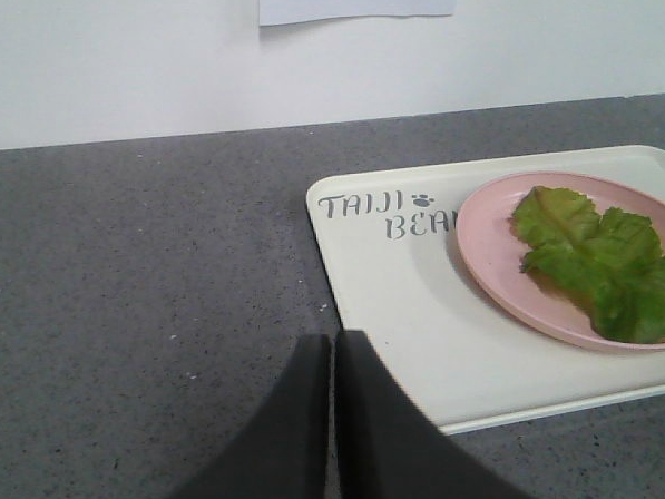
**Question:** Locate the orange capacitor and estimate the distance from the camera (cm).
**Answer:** orange capacitor not found

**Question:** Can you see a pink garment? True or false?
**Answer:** false

**Question:** At which pixel can you see the lettuce, and how far away, in cm?
**Answer:** 602,264, 43.1 cm

